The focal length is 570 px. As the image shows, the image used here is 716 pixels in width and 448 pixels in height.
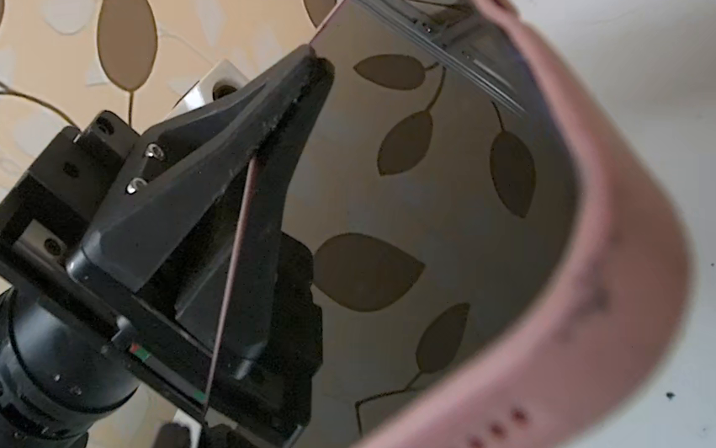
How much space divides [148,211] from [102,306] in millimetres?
37

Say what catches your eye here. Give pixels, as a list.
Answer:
- dark screen [455, 184]
- pink phone case [612, 272]

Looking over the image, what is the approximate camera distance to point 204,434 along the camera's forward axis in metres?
0.091

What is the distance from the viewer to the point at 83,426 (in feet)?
0.649

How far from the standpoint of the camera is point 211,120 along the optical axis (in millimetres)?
179

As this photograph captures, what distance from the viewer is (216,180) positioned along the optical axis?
0.510 ft

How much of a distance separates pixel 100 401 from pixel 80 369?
0.65 inches

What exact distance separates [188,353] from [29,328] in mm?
60

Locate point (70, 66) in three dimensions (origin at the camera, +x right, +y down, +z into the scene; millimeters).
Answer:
(-369, -187, 650)

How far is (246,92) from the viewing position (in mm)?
174

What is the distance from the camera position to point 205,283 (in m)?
0.162

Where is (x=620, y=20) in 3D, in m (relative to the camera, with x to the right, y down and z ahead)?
(0.177, -0.137, 0.431)

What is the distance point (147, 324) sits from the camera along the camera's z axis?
162 mm

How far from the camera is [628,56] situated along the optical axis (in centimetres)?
40.9
